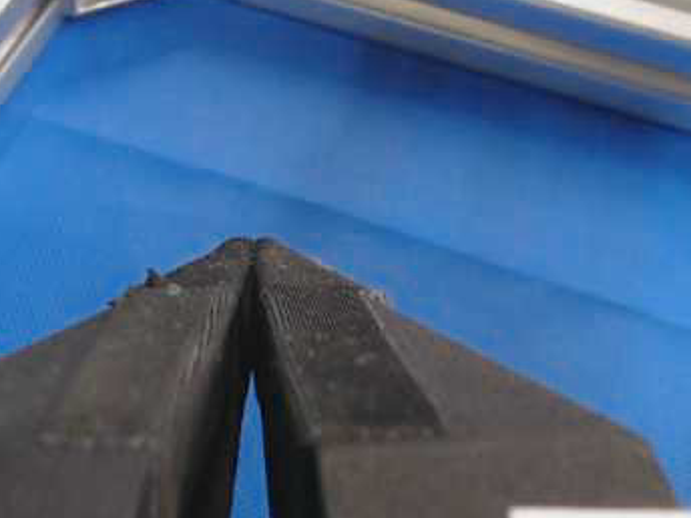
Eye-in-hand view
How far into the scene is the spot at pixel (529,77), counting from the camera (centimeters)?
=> 35.7 cm.
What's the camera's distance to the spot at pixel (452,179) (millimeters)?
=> 333 mm.
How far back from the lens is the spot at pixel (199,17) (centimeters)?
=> 36.6 cm.
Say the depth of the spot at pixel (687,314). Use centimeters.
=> 31.1 cm.
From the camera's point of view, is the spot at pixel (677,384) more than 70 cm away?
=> Nope.
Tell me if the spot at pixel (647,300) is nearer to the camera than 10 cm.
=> Nope.
